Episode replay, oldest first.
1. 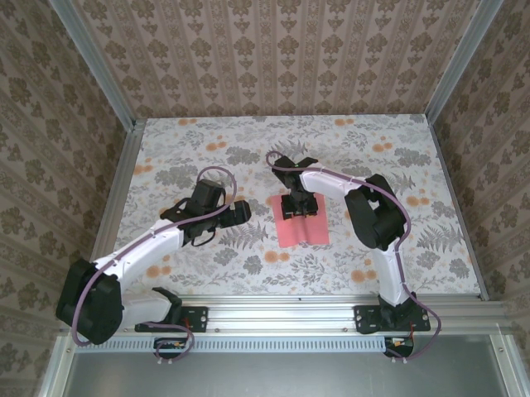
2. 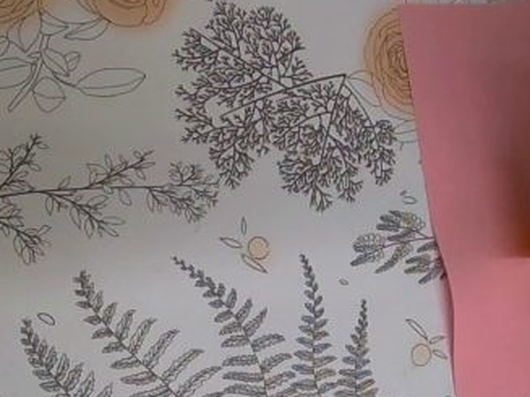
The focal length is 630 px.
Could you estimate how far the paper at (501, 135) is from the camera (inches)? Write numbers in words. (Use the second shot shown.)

ten inches

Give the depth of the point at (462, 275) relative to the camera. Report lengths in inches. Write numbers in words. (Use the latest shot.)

nine inches

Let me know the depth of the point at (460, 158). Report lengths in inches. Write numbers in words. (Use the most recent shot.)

nine inches

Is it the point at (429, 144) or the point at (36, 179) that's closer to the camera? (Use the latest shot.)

the point at (36, 179)

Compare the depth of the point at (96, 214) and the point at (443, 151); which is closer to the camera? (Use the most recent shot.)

the point at (96, 214)

